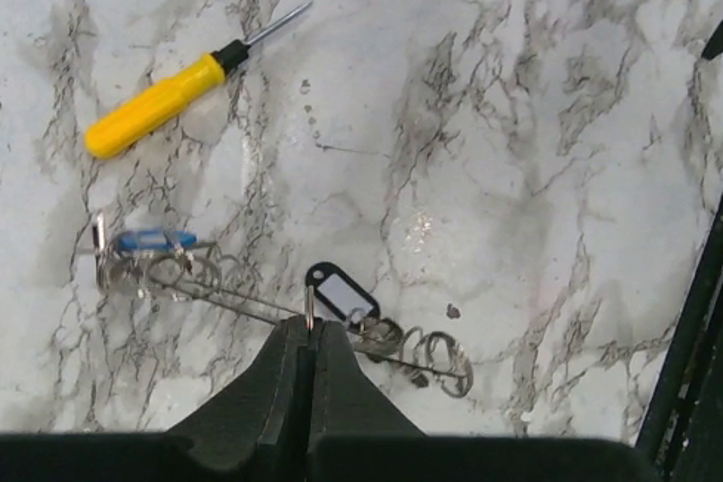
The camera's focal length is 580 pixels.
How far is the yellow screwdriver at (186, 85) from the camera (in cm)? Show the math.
Actual size ≈ 15.4 cm
Edge pixels: (88, 150), (313, 2)
Size in pixels = √((313 - 88)² + (150 - 2)²) = 269 px
Distance from the camera = focal length · actual size / size in pixels = 580 · 15.4 / 269 = 33.2 cm
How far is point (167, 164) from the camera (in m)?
0.319
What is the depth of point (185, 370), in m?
0.311
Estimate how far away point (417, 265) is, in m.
0.338
